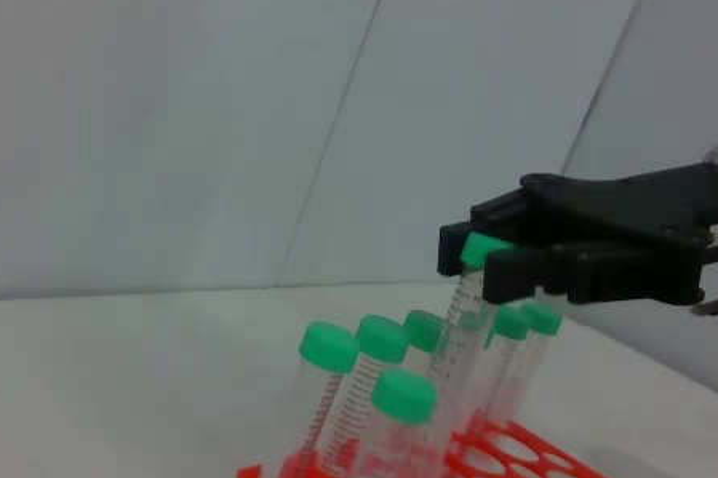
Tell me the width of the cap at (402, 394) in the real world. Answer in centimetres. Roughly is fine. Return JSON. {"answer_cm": 2}
